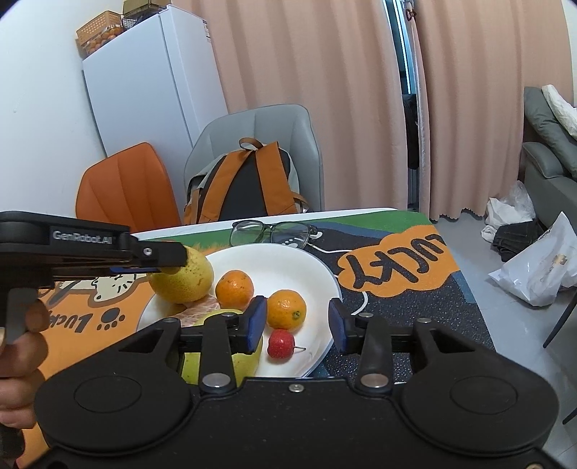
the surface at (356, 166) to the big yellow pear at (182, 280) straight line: 136.4 cm
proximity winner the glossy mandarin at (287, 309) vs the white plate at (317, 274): the glossy mandarin
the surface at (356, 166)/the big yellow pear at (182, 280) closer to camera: the big yellow pear at (182, 280)
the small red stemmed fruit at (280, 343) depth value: 21.0 cm
